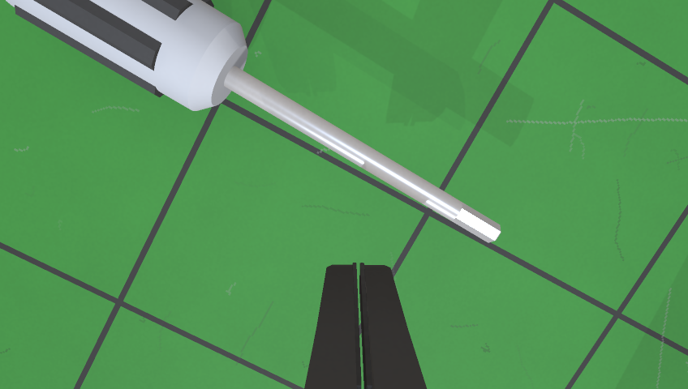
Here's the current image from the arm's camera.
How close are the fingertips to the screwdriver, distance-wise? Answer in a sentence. That's about 4.8 cm.
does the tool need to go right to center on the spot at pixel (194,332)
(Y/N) N
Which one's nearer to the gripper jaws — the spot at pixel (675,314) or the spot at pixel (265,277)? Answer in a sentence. The spot at pixel (265,277) is the nearer one.
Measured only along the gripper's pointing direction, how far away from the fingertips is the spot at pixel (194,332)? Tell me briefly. About 0.7 cm along the axis.
